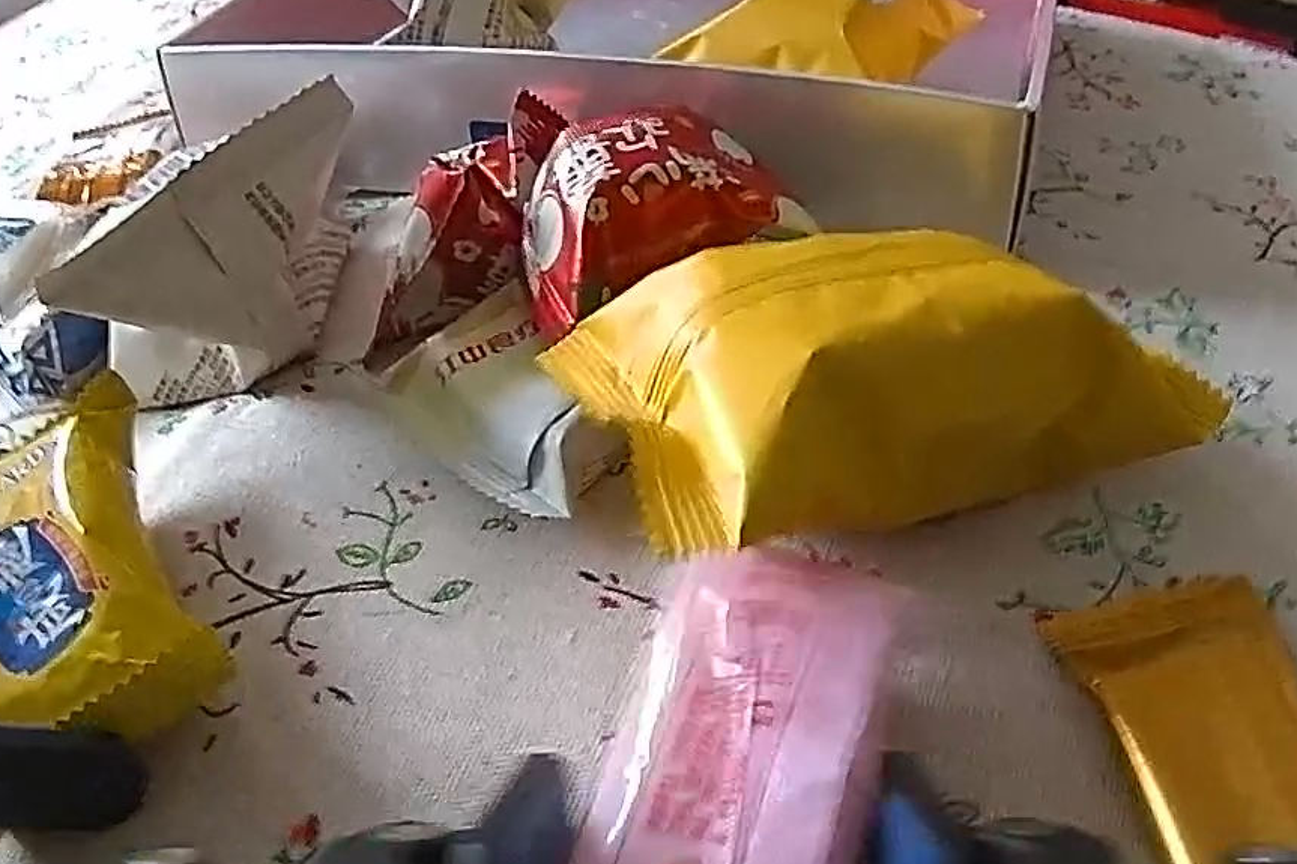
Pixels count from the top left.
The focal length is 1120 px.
[request] Want the gold bar wrapper seen at (x=1206, y=723) farther from the image centre? Push it from which side, left or right?
[reply] Left
[request] From the camera's view, which of right or left makes the statement 'the gold bar wrapper seen at (x=1206, y=723) lies to the ___ of the big yellow pouch seen at (x=875, y=385)' untrue?
[reply] Left
[request] Taking min over x of the image's centre point and the white kernel bag seen at (x=229, y=242), which would be picked, the object or the centre?
[reply] The object
[request] If a robot cleared objects in order of distance from the camera, farthest first, would the yellow packet seen at (x=830, y=17) be cleared before the gold bar wrapper seen at (x=1206, y=723)?
[reply] Yes
